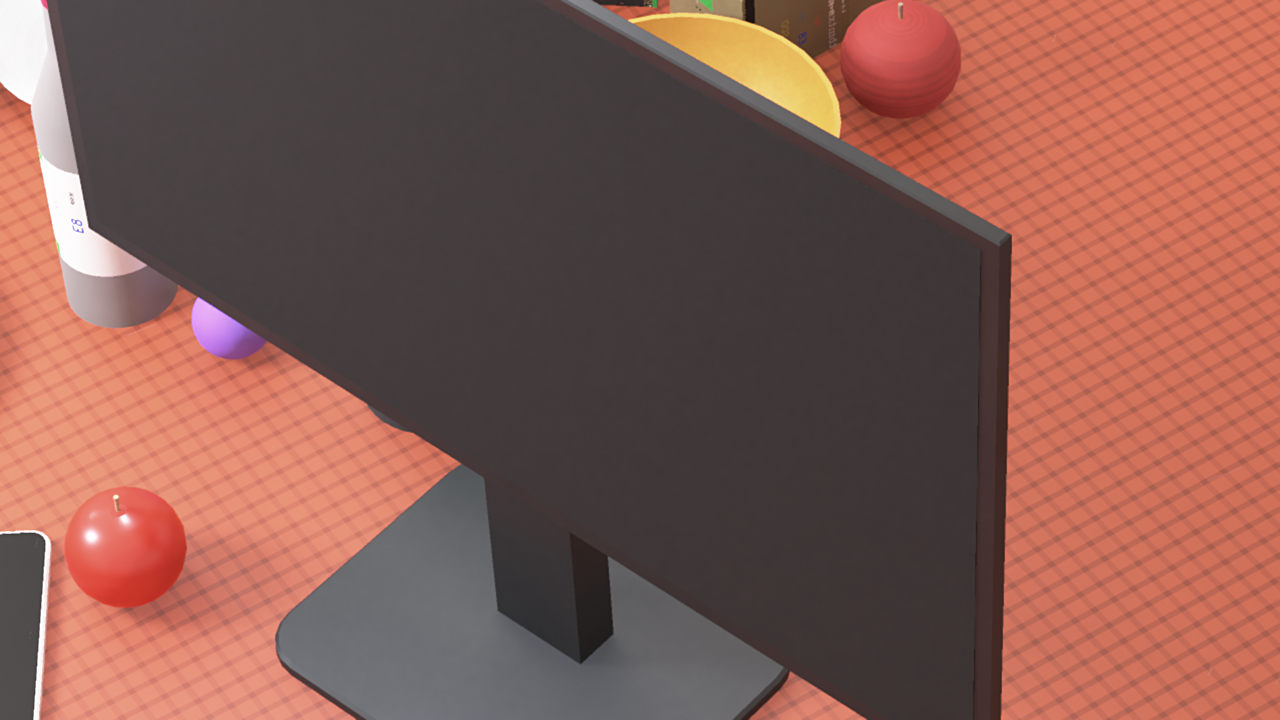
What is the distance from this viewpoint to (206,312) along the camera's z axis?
2.415 metres

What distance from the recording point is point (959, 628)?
1998mm

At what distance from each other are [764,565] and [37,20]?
2.375ft

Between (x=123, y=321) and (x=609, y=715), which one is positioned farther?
(x=123, y=321)

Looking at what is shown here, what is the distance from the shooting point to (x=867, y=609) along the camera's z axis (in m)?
2.041

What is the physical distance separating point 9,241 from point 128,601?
289 mm

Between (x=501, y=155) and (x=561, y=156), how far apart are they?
4.3cm

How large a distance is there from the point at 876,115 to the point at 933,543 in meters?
0.613

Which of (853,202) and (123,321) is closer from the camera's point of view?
(853,202)

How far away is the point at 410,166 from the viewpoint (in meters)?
2.079

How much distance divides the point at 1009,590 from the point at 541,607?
237 mm

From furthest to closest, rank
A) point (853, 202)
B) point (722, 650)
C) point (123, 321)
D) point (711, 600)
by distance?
point (123, 321)
point (722, 650)
point (711, 600)
point (853, 202)

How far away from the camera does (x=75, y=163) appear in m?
2.371

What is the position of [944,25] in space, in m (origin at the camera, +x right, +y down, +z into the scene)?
(0.166, -0.182, 2.515)

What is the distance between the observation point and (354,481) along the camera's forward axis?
2.380 m

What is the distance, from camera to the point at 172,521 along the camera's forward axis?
90.84 inches

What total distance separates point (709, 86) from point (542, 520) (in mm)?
394

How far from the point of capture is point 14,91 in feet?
8.398

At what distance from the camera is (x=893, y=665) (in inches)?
80.88

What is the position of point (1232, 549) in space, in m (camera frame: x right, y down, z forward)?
(0.298, 0.095, 2.324)

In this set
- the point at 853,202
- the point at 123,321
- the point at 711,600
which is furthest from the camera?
the point at 123,321

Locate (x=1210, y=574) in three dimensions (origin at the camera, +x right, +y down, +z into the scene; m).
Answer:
(0.286, 0.107, 2.313)

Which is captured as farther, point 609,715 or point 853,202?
point 609,715
